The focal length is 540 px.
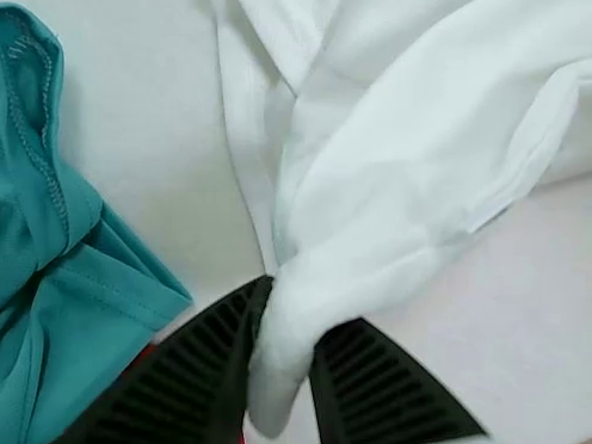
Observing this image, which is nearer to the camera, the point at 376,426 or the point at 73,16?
the point at 376,426

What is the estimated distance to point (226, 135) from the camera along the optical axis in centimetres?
22.3

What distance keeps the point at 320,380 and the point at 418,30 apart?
13.9 centimetres

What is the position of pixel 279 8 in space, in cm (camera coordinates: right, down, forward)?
(-0.6, -8.1, 20.6)

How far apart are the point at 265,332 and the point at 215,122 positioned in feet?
0.412

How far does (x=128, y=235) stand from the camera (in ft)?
0.783

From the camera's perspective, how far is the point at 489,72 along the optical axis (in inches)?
6.90

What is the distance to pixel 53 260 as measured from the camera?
228mm

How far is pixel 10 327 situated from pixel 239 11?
0.163 metres

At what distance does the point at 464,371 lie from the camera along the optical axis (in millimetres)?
232

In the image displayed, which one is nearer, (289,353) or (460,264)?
(289,353)

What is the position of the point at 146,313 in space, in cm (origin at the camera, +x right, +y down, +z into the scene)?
(-6.2, 3.8, 22.7)

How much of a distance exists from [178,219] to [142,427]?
0.155m

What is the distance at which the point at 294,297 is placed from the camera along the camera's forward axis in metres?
0.120

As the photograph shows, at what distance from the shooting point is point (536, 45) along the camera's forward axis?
0.179 meters

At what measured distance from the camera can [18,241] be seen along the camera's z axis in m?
0.214

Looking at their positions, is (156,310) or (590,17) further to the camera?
(156,310)

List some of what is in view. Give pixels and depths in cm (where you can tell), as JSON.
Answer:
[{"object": "white shirt", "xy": [432, 135]}, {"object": "teal shirt", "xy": [14, 232], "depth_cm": 21.3}]
